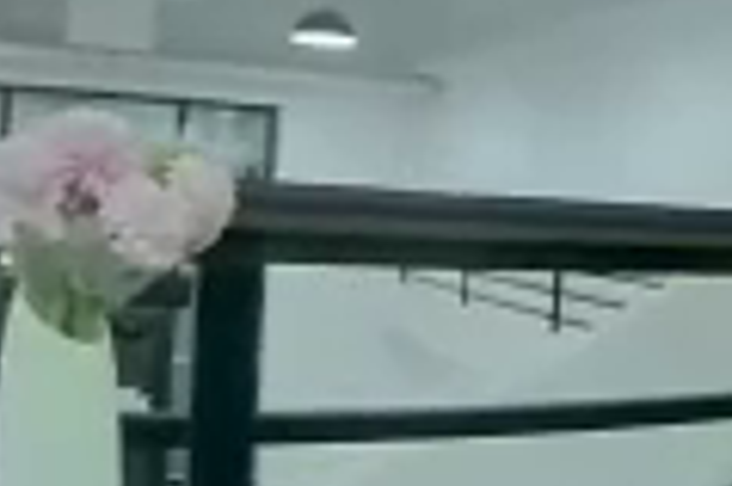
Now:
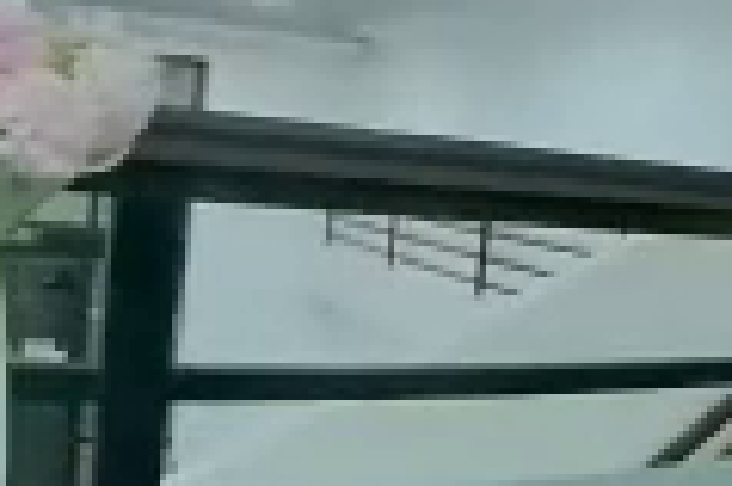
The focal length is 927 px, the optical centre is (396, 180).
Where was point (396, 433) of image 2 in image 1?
[473, 471]
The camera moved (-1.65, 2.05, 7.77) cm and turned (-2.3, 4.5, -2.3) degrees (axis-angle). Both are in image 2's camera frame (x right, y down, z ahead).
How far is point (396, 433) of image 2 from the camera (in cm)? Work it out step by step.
Match in image 1: (473, 471)
Lens distortion: too large to triangulate
Estimated depth ≈ 231.9 cm
